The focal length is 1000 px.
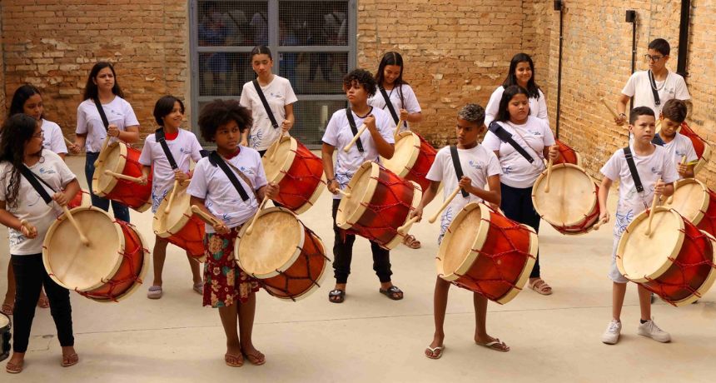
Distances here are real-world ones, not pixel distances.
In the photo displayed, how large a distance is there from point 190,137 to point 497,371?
107 inches

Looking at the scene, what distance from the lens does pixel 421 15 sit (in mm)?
12633

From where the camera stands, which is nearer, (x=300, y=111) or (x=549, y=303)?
(x=549, y=303)

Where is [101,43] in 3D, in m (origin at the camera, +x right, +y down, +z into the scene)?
(-3.18, -1.84, 12.37)

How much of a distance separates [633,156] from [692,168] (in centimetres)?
67

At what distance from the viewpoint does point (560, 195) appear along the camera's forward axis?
6832 mm

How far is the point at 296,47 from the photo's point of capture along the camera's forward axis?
1267 centimetres

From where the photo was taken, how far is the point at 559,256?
816cm

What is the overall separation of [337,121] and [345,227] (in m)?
1.04

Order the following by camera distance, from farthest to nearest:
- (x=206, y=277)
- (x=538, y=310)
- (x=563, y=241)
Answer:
(x=563, y=241)
(x=538, y=310)
(x=206, y=277)

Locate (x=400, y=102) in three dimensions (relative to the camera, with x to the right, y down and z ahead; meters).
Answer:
(0.34, -0.71, 7.93)

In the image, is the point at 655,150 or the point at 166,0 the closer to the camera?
the point at 655,150

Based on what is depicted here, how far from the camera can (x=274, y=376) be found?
224 inches

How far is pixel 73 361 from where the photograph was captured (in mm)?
5820

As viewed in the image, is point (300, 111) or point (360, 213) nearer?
point (360, 213)

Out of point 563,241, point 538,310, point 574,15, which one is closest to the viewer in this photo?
point 538,310

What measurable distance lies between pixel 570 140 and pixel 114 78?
6.21 metres

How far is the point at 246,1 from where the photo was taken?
1252 centimetres

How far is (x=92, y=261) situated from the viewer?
5.43 meters

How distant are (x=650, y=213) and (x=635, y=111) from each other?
831mm

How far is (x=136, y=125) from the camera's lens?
7.62 meters

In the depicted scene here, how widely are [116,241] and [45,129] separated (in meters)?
1.58

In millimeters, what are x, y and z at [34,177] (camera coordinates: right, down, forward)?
(-1789, -76, 5508)
